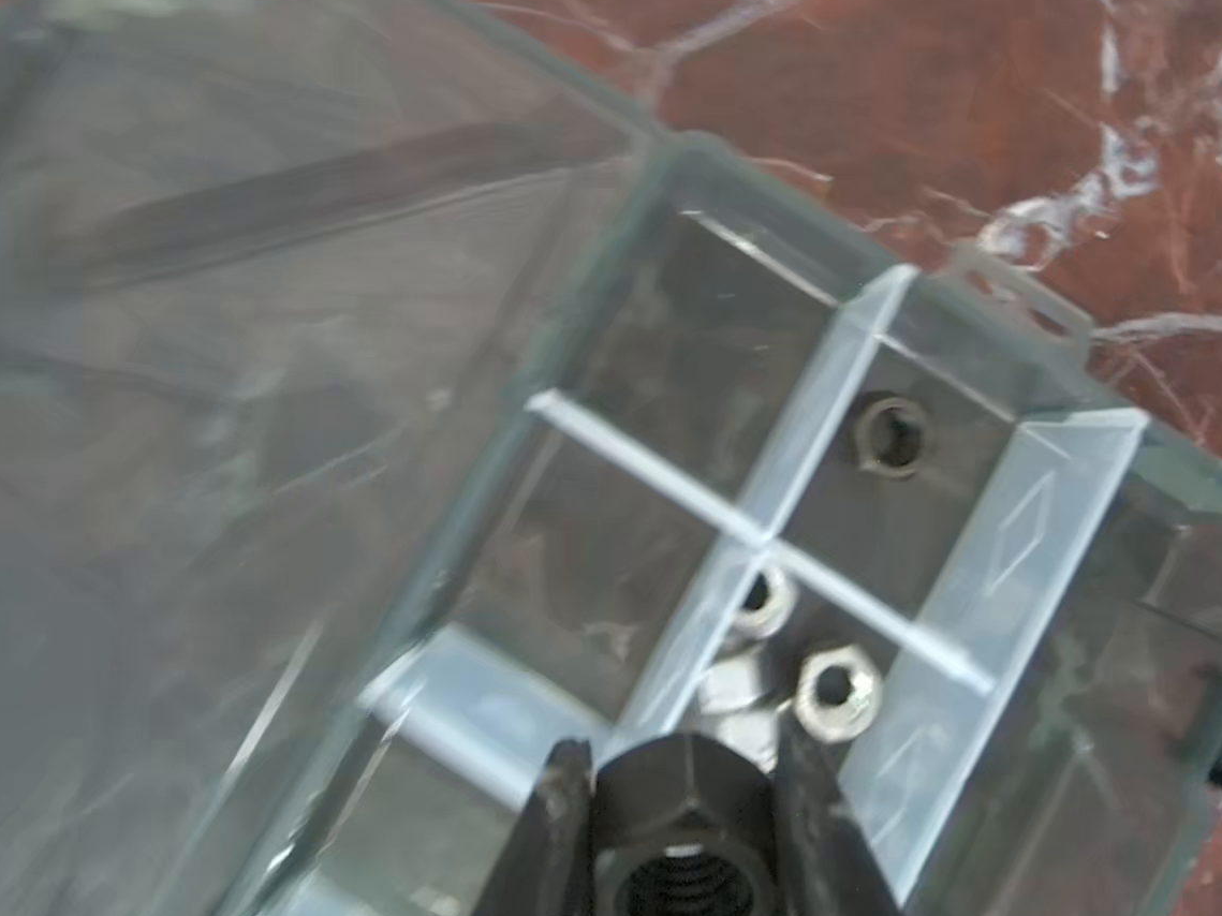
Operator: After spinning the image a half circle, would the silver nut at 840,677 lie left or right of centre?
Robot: Left
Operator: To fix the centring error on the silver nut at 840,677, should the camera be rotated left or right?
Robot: Right
